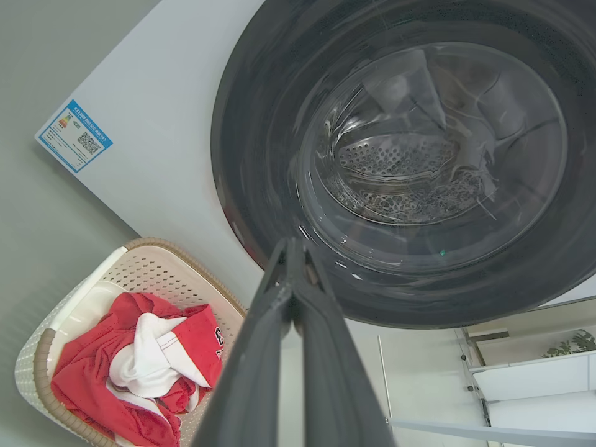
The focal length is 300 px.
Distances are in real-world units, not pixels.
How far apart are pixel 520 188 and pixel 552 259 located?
0.10 m

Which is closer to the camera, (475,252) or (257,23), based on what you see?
(257,23)

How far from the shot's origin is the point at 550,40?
9.53 inches

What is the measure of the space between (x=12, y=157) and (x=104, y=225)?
16.0cm

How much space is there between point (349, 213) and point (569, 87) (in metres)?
0.26

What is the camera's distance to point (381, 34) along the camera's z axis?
267 millimetres

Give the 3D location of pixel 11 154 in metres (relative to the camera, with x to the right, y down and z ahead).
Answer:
(-0.424, -0.103, 0.429)

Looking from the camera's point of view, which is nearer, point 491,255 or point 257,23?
point 257,23

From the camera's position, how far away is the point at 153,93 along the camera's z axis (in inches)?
13.29

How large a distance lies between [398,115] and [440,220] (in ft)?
0.54

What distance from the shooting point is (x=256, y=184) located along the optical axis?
366 mm

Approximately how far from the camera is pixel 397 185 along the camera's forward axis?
41.1 centimetres

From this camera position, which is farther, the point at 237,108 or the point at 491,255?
the point at 491,255

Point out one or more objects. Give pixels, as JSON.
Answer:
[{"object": "laundry basket", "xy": [141, 274]}]

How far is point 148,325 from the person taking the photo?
1.440ft

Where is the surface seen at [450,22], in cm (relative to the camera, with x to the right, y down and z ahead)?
(12.3, -16.3, 25.0)

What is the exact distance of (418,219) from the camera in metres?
0.43

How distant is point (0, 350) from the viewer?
34.2 cm
